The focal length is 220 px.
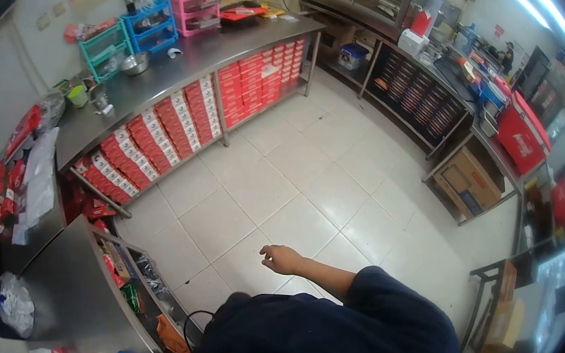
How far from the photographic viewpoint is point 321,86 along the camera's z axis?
216.8 centimetres

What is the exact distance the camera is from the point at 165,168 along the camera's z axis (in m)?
1.331

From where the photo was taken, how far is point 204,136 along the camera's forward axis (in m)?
1.423

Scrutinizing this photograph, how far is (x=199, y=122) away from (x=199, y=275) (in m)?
0.974

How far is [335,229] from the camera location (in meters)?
1.493

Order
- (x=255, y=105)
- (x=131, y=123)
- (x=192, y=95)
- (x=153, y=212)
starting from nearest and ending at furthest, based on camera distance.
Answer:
(x=131, y=123), (x=192, y=95), (x=153, y=212), (x=255, y=105)

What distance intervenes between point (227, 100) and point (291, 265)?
3.913 feet

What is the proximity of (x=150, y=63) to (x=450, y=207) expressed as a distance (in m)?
2.535

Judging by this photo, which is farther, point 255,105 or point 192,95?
point 255,105

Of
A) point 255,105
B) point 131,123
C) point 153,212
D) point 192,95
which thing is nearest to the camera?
point 131,123

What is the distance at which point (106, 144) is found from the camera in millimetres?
822

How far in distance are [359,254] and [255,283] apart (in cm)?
77.1

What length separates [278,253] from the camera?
0.502 m

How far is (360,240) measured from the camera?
1.477m

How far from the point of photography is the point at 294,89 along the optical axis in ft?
6.413

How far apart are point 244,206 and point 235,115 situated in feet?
2.126

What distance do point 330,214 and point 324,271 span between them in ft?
3.695

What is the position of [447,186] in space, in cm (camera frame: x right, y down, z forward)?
(140.7, 9.2, 148.0)

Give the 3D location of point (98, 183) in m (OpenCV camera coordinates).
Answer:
(-1.029, 0.045, 0.915)

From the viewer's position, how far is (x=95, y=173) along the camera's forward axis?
87.0 centimetres

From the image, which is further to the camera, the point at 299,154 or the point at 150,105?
the point at 299,154

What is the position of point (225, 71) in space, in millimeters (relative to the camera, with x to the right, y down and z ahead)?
(-326, -623, 1163)

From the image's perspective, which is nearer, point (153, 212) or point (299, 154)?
point (153, 212)
